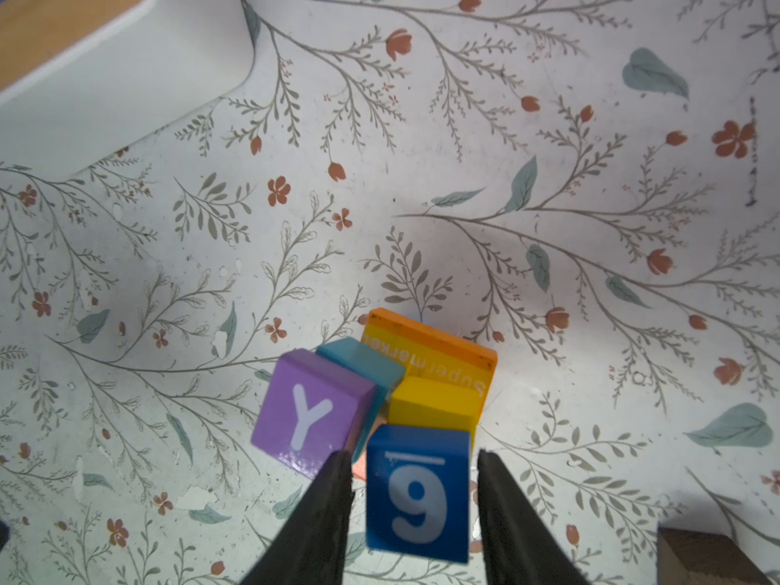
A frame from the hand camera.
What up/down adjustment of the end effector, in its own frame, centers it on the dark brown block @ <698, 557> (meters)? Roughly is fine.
0.07 m down
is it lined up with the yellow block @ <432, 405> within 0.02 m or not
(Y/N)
Y
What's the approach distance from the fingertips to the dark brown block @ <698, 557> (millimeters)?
13 mm
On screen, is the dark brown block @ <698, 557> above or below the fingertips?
below
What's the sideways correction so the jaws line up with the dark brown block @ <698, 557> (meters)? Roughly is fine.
0.12 m to the right
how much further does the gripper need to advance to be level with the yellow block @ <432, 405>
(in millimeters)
18 mm
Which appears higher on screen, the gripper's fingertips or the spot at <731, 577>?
the gripper's fingertips
